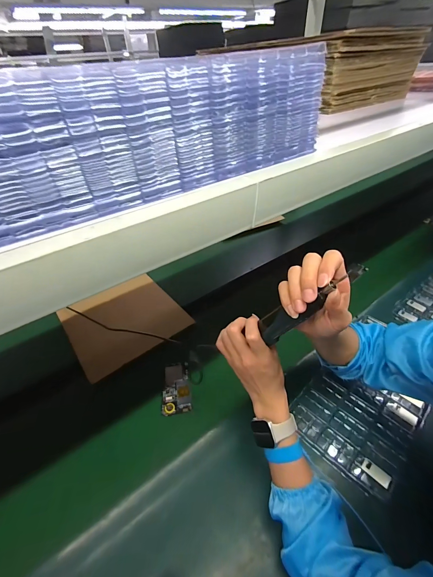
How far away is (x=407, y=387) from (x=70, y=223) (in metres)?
0.586

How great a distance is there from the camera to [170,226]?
0.242m

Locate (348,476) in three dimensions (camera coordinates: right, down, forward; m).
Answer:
(0.230, 0.329, 0.471)

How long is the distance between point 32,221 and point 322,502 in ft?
1.511

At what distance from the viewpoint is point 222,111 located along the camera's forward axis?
0.253 m

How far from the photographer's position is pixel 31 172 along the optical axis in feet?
0.628

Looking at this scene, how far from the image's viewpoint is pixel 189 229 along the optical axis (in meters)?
0.257

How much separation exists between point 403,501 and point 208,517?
1.051 feet

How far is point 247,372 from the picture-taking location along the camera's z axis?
39.0 centimetres

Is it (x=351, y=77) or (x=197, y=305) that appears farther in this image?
(x=197, y=305)

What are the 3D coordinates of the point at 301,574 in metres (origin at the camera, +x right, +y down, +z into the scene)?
(0.106, 0.355, 0.335)

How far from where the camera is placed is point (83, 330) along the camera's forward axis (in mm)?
818

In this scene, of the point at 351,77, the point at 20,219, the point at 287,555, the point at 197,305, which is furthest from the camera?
the point at 197,305

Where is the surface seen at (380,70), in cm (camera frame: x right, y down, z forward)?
(35.7, -47.4, 58.7)

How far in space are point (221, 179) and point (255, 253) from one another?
0.973m

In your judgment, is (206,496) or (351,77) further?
(351,77)

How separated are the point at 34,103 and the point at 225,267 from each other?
0.961m

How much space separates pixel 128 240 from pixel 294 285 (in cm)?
18.0

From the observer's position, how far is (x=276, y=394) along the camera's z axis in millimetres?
403

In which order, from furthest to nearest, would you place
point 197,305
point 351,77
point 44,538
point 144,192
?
point 197,305, point 351,77, point 44,538, point 144,192

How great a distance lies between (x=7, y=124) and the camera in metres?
0.174

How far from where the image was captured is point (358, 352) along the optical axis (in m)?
0.503

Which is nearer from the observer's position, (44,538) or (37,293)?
(37,293)
